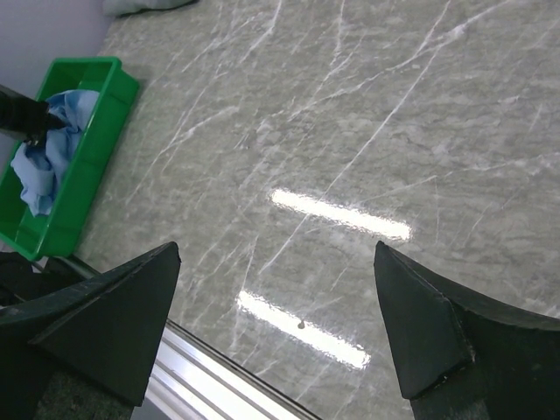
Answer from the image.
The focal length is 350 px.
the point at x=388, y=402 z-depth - 31.2 centimetres.
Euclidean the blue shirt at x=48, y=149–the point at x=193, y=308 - 39.2 centimetres.
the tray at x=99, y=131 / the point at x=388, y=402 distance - 59.0 centimetres.
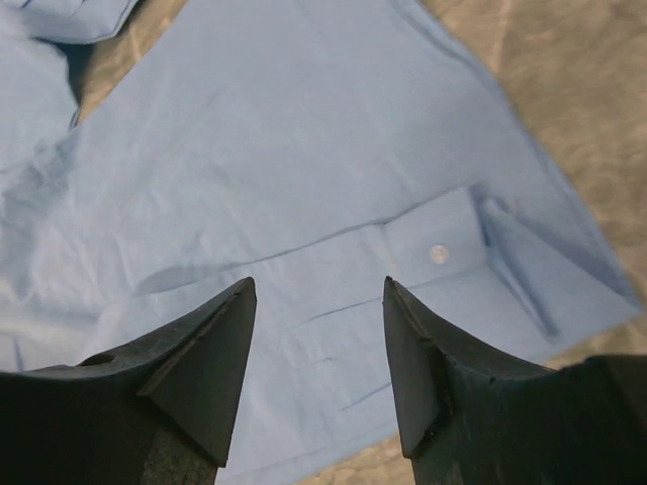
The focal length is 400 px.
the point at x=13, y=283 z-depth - 39.5 centimetres.
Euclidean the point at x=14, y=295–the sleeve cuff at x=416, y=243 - 40.1 centimetres.
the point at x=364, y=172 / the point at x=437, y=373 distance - 21.4 centimetres.
